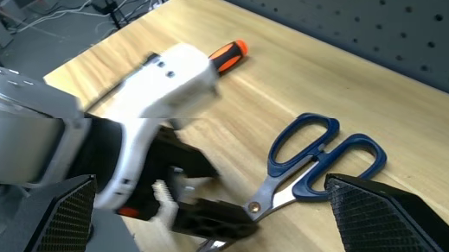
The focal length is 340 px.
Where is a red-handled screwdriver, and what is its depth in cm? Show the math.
Location: (231, 53)
Edge pixels: (223, 46), (236, 64)
Span in the image = √((236 − 223)² + (64 − 46)²) = 22 px
Real span ≈ 2.5 cm
Distance = focal length × real span ÷ span in the image = 340 × 2.5 ÷ 22 = 38.6 cm
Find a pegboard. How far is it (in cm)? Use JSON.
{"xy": [381, 3], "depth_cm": 30.0}
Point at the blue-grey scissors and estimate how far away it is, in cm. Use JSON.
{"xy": [266, 200], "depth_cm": 28.3}
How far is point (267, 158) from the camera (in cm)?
31.5
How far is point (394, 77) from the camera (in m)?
0.322
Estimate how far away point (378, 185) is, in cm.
8.5
